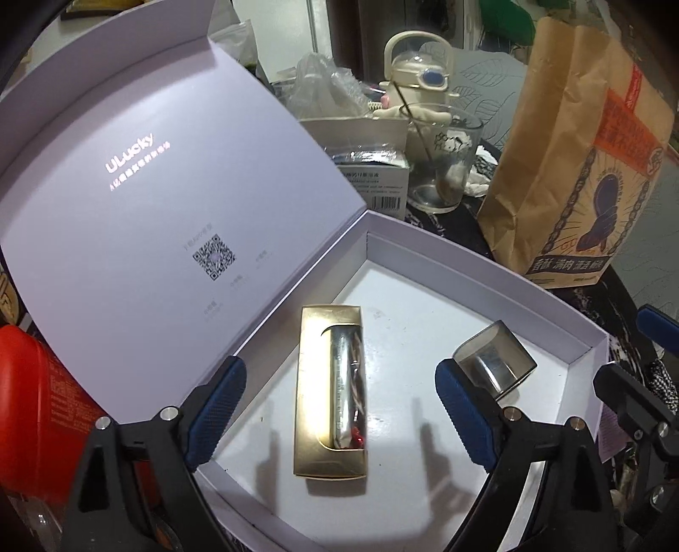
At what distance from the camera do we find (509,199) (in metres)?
0.184

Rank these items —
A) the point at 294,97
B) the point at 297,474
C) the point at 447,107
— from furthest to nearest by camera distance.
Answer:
the point at 447,107
the point at 294,97
the point at 297,474

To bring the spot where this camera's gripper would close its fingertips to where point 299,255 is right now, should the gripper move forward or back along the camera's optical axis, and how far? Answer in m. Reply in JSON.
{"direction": "forward", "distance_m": 0.029}

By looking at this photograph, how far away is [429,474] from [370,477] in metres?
0.039

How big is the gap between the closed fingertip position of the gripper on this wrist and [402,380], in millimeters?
69

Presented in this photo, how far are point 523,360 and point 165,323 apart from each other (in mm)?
216

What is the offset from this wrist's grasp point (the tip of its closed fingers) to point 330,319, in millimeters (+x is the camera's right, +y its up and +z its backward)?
(-5, 16, -24)

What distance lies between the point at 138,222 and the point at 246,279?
0.072 m

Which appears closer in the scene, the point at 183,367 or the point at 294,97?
the point at 183,367

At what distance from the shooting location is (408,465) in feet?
0.449

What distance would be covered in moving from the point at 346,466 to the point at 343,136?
0.251 meters

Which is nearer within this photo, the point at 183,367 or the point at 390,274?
the point at 183,367

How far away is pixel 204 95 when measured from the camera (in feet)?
0.413

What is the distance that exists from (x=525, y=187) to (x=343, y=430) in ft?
0.706

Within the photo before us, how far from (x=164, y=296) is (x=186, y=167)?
0.249 feet

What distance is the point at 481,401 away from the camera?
76 millimetres

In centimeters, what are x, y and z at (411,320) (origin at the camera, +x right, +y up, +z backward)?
(5.7, -2.6, -19.8)

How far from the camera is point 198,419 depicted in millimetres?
68

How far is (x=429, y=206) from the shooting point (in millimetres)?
270

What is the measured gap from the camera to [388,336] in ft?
0.631

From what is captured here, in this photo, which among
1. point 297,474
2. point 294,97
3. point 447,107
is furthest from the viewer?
point 447,107

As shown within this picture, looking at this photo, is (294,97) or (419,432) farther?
(294,97)

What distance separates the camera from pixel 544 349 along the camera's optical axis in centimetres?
16.5

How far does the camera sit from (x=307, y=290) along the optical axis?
17.1 centimetres

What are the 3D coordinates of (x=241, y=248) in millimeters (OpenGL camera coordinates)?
(-55, 22, -140)

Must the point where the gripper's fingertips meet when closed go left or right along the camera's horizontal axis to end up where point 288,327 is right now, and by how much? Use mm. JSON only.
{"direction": "left", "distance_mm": 33}

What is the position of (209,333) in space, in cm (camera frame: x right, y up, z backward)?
(-6.9, -2.5, -12.7)
